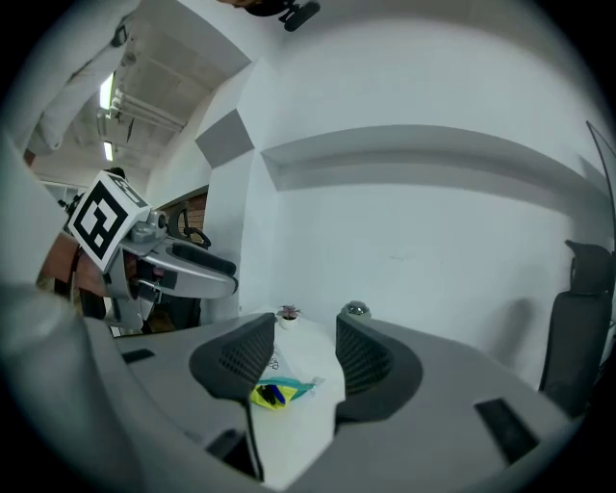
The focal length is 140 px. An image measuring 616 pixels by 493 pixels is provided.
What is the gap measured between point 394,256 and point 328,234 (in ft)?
0.89

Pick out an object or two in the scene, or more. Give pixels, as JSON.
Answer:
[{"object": "pens", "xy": [270, 393]}]

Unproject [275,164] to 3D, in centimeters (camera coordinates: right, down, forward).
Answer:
(-16.7, -40.9, 69.3)

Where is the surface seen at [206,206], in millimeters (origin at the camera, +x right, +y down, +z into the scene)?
(-588, -211, 732)

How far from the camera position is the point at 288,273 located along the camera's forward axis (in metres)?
0.68

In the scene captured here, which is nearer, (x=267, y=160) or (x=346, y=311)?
(x=346, y=311)

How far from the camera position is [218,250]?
63.9cm

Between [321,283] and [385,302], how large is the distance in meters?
0.27

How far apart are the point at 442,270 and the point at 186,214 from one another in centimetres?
97.7

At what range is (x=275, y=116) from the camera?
22.11 inches

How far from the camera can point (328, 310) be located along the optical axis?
0.59 meters

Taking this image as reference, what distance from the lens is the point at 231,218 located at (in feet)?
1.99

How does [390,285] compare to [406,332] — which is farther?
[390,285]

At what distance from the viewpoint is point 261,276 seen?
672 millimetres

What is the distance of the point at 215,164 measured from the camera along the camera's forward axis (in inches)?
28.13

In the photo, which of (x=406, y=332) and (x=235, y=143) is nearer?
(x=406, y=332)

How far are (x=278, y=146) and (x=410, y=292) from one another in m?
0.78

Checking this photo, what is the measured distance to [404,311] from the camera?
1.503ft
